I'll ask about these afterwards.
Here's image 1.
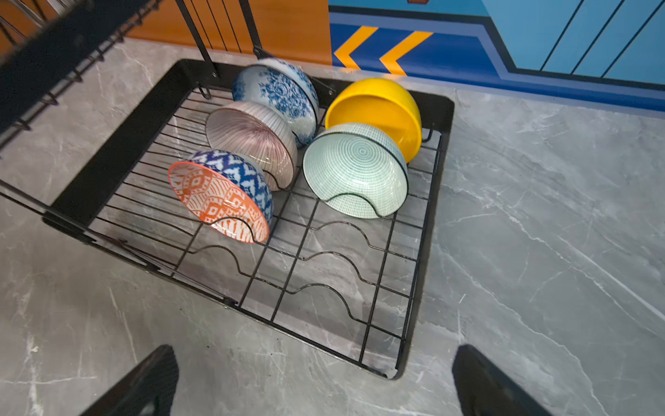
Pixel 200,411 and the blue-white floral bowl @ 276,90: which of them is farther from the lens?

the blue-white floral bowl @ 276,90

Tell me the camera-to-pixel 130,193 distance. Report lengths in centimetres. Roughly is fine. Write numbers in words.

thirty-eight centimetres

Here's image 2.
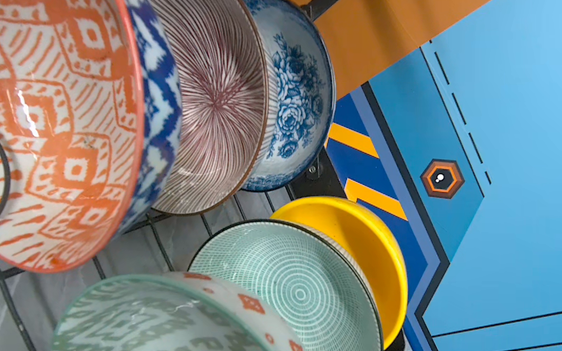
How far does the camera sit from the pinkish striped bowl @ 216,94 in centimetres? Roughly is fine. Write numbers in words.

twenty-four centimetres

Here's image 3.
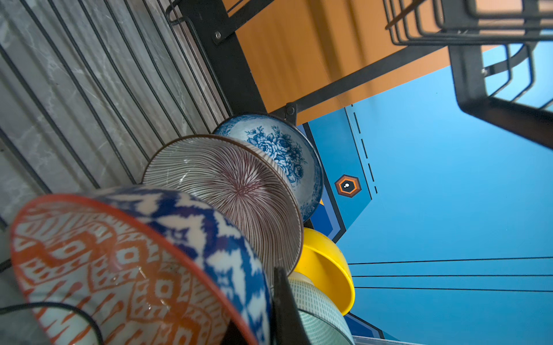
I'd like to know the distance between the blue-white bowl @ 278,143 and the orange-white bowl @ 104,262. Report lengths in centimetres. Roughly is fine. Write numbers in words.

sixteen centimetres

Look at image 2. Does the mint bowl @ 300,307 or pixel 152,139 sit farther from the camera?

the mint bowl @ 300,307

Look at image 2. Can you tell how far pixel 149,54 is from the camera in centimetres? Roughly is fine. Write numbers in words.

twelve centimetres

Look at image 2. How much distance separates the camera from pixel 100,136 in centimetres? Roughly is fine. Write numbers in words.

eighteen centimetres

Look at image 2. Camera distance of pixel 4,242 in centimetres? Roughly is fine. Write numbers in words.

sixteen centimetres

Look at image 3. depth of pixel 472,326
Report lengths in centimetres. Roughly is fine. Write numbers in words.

forty centimetres

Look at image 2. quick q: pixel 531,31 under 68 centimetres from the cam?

yes

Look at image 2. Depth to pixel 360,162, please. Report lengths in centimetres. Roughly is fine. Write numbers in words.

forty-five centimetres

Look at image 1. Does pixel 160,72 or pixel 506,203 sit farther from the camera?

pixel 160,72

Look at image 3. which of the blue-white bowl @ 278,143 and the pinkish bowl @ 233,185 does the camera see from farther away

the blue-white bowl

